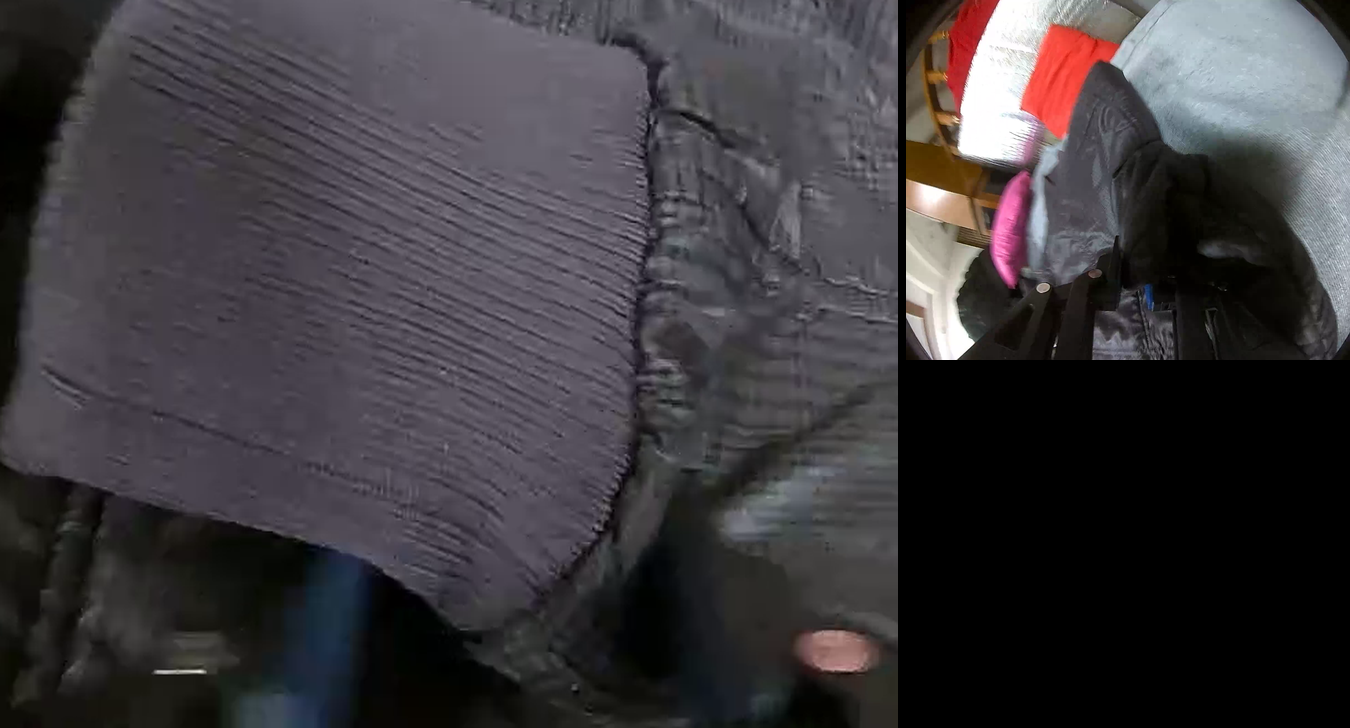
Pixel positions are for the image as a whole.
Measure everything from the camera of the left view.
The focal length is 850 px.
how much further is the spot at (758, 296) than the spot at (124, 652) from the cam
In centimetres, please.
5.6
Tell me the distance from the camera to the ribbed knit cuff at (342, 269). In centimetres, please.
9.6
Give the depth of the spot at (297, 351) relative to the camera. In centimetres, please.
9.6
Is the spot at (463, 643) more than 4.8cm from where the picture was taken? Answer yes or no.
Yes
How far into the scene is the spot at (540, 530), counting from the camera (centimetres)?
10.3
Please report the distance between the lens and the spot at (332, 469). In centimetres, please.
9.7
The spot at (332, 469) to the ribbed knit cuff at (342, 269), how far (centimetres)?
2.3
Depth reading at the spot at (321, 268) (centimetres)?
9.6
